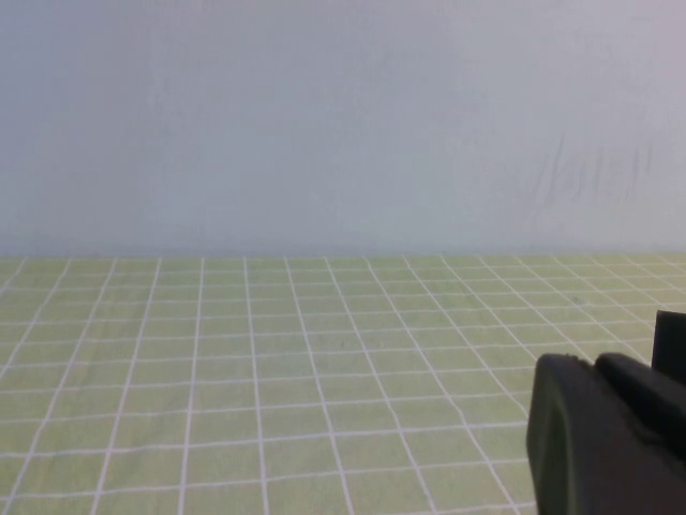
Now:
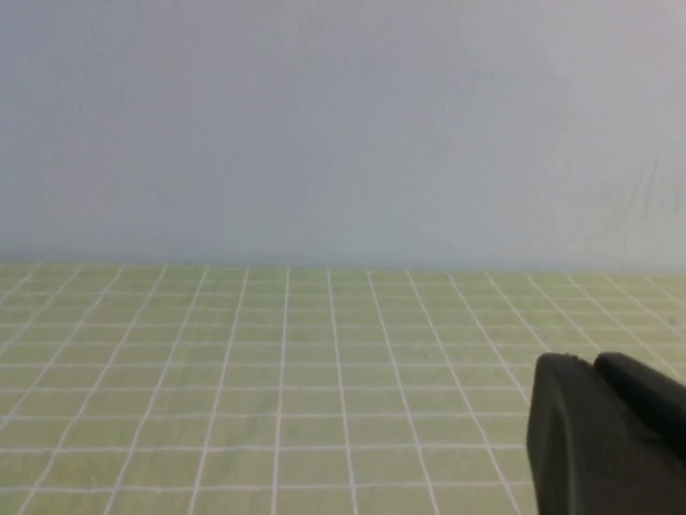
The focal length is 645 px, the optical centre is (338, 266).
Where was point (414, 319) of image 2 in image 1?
[331, 306]
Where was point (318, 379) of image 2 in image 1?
[232, 371]
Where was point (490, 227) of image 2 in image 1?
[405, 212]
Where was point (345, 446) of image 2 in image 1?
[258, 440]
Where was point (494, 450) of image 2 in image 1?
[406, 434]
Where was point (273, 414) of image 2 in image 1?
[184, 410]
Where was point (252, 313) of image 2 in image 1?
[163, 306]
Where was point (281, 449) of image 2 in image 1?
[190, 446]
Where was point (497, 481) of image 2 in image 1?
[408, 465]
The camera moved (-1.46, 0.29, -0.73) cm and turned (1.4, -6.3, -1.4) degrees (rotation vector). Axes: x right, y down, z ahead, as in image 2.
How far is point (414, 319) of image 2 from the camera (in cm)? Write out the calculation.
In image 1: (331, 306)
Lens distortion: small
Corrected for the turn = (331, 306) rotated by (-1.4, 6.3, 1.4) degrees = (401, 323)
Shift in x = 401 - 414 = -13 px
Pixels from centre = 401 - 338 = 63 px
Depth = (focal length * move right - pixels from centre * move ahead) / shift = (645 * (-1.46) - 63 * (-0.73)) / (-13) = (-941.7 - (-45.99)) / (-13) = -895.71 / (-13) = 68.9 cm
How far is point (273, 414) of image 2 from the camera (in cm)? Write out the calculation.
In image 1: (184, 410)
Lens distortion: small
Corrected for the turn = (184, 410) rotated by (-1.4, 6.3, 1.4) degrees = (253, 421)
Shift in x = 253 - 273 = -20 px
Pixels from centre = 253 - 338 = -85 px
Depth = (focal length * move right - pixels from centre * move ahead) / shift = (645 * (-1.46) - (-85) * (-0.73)) / (-20) = (-941.7 - 62.05) / (-20) = -1003.75 / (-20) = 50.2 cm
